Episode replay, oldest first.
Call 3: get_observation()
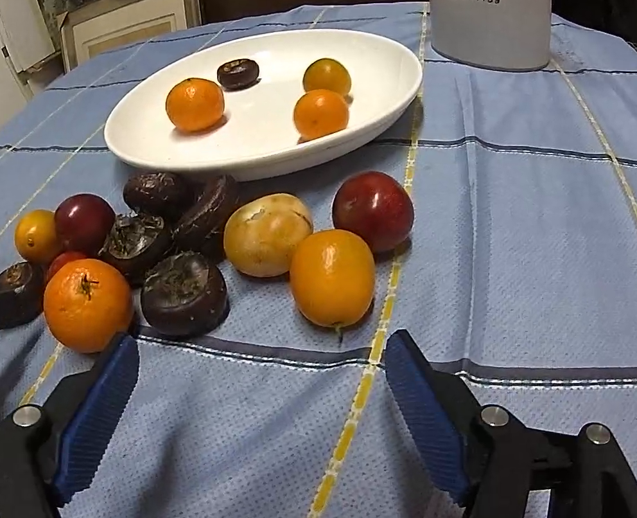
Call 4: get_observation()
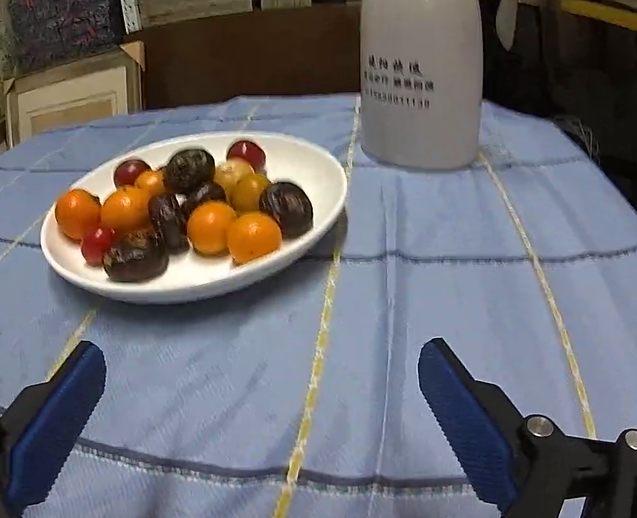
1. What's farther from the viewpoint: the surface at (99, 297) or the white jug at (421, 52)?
The white jug at (421, 52)
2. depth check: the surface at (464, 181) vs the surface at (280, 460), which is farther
The surface at (464, 181)
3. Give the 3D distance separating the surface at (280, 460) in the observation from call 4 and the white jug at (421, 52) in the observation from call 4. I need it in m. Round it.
0.35 m
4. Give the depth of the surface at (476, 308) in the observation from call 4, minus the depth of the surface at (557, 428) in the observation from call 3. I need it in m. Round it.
0.12 m
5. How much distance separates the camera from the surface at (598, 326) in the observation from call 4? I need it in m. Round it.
0.21 m
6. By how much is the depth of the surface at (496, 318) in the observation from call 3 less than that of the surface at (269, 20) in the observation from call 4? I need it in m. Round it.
0.85 m
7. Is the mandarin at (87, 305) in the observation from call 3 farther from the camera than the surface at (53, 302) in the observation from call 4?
Nope
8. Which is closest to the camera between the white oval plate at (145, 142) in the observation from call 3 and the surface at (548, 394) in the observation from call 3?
The surface at (548, 394) in the observation from call 3
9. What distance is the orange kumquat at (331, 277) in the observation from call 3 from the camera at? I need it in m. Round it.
0.15 m
